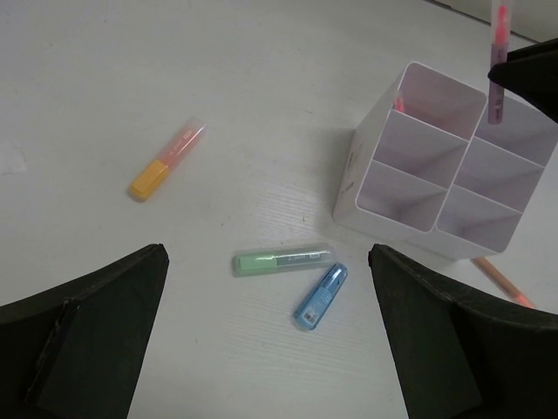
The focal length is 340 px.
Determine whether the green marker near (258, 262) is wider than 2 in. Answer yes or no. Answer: No
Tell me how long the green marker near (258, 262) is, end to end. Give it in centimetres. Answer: From one end to the other, the green marker near (258, 262) is roughly 11.8 cm.
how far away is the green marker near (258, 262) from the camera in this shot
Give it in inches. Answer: From the viewpoint of this photo, the green marker near (258, 262) is 14.8 in away.
